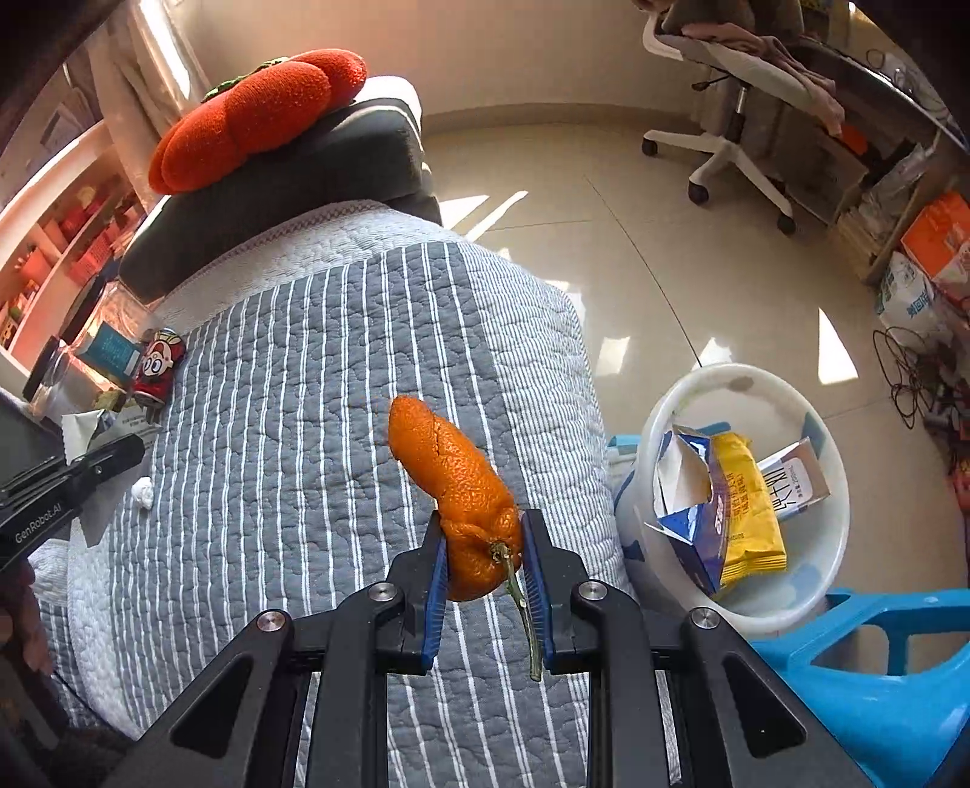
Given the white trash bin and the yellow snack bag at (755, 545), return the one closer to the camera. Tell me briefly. The yellow snack bag is closest.
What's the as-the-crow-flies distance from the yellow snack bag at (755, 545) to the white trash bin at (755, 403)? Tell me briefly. 4.7 inches or so.
